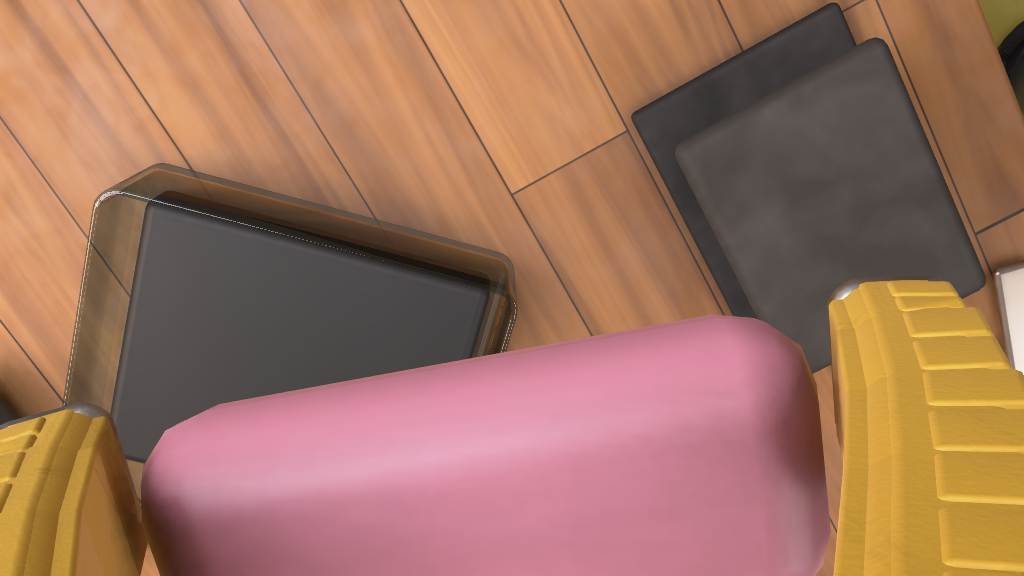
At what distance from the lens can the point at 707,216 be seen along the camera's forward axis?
0.597m

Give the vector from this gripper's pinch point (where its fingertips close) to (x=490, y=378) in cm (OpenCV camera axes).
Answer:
(0.3, -0.8, -2.1)

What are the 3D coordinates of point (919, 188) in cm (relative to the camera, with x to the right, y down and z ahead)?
(25.1, -6.1, 58.8)

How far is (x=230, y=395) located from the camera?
2.125ft

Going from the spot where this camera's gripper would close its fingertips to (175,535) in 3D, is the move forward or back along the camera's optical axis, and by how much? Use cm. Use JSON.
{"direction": "back", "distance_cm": 2.3}

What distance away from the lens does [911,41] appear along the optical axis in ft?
2.068

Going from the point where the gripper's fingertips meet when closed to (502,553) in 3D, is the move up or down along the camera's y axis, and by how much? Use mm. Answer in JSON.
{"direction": "down", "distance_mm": 18}

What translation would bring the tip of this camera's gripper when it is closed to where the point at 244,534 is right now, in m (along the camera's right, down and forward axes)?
(-0.034, 0.015, -0.025)

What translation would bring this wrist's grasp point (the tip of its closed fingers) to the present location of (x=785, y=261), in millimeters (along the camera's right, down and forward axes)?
(178, -39, 434)

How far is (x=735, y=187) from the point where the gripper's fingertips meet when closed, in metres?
0.450

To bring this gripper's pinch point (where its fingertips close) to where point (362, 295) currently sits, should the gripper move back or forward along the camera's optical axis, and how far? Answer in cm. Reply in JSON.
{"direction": "forward", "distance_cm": 46.1}

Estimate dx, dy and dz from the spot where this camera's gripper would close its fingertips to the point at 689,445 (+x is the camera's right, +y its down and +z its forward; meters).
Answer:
(0.032, 0.001, -0.028)

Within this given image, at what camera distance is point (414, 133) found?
64.2cm

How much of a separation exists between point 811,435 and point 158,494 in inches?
3.89

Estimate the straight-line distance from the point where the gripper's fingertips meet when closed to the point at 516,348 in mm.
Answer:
525

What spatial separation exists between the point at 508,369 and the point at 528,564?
0.030 metres

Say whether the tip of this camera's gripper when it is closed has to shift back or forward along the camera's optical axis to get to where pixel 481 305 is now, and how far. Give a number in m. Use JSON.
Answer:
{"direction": "forward", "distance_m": 0.466}

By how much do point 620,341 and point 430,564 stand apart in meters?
0.045

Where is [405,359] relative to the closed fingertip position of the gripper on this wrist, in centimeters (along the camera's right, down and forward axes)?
(-6.6, 2.6, 47.5)

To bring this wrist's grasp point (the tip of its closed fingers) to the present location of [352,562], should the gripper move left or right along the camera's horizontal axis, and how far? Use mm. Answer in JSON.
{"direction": "left", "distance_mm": 18}
